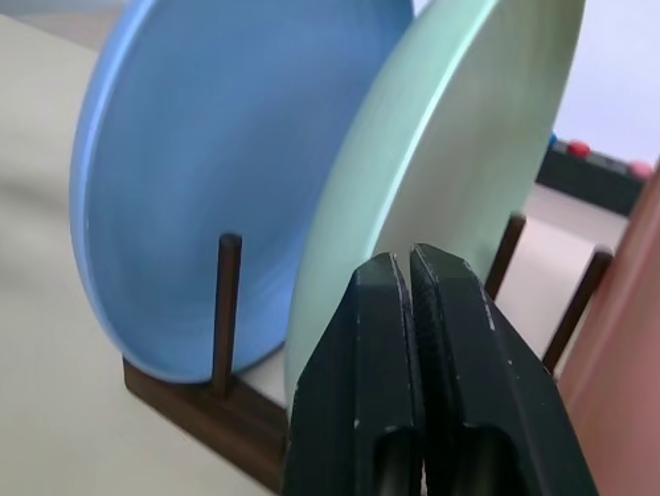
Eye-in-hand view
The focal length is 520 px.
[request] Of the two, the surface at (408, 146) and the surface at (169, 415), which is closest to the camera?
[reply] the surface at (408, 146)
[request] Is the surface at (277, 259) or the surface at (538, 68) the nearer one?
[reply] the surface at (538, 68)
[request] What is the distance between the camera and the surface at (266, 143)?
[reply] 8.5 inches
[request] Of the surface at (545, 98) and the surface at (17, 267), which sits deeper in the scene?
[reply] the surface at (17, 267)
